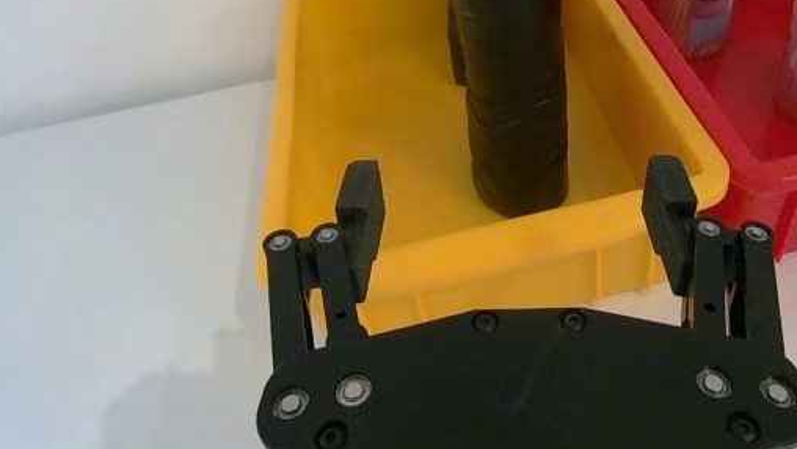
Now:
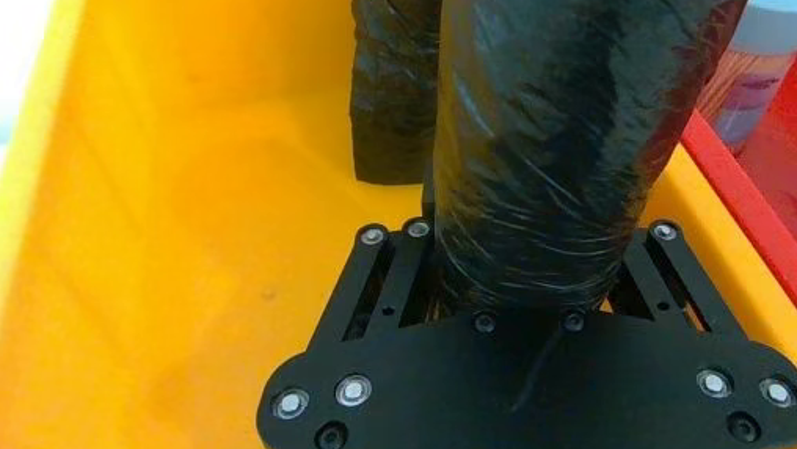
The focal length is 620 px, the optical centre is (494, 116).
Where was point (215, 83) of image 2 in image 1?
[367, 37]
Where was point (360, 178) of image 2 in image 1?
[458, 84]
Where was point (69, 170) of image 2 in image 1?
[303, 69]
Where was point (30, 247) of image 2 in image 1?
[296, 94]
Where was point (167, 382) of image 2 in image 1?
hidden
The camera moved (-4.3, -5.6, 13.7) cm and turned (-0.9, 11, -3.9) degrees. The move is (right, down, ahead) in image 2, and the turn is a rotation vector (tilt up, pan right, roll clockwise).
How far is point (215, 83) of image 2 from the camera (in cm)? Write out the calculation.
In image 1: (367, 37)
Lens distortion: small
Without the rotation = (367, 37) rotated by (0.9, -11, 3.9) degrees = (242, 9)
Shift in y = 9 - 83 = -74 px
Pixels from centre = 9 - 116 = -107 px
Depth = (focal length * move down - pixels from centre * move ahead) / shift = (620 * (-5.6) - (-107) * 13.7) / (-74) = (-3472 - (-1465.9)) / (-74) = -2006.1 / (-74) = 27.1 cm
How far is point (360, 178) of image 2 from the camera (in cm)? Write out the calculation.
In image 1: (458, 84)
Lens distortion: small
Without the rotation = (458, 84) rotated by (0.9, -11, 3.9) degrees = (338, 67)
Shift in y = 67 - 178 = -111 px
Pixels from centre = 67 - 116 = -49 px
Depth = (focal length * move down - pixels from centre * move ahead) / shift = (620 * (-5.6) - (-49) * 13.7) / (-111) = (-3472 - (-671.3)) / (-111) = -2800.7 / (-111) = 25.2 cm
